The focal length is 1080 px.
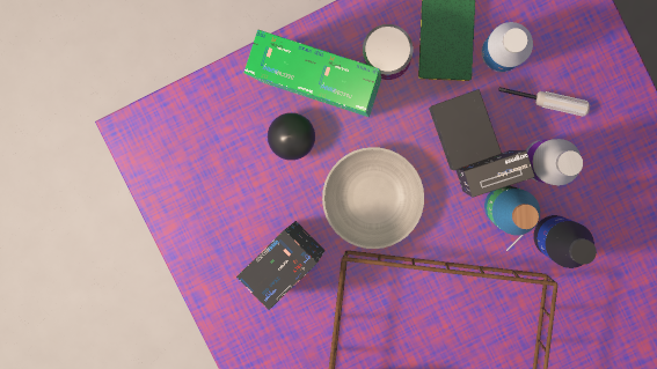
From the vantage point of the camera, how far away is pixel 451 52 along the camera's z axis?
58.67 inches

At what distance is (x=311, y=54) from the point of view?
130.5 cm

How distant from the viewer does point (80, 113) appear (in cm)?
249.6

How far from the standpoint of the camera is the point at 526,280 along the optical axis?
1.43 metres

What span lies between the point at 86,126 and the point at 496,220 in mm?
1370

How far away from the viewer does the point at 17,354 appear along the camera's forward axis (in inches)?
99.40

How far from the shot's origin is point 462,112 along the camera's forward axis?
4.700ft

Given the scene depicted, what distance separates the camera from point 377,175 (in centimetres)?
152.5

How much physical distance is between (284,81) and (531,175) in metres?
0.33

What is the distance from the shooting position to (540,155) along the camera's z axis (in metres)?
1.37

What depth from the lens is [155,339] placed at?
2.50 metres

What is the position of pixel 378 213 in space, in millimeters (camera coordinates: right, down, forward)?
(71, 41, 1527)

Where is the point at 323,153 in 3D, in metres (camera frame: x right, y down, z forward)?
(-0.006, -0.045, 1.533)

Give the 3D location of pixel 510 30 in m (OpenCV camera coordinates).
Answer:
(0.228, -0.194, 1.345)

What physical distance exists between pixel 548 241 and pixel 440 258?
7.71 inches
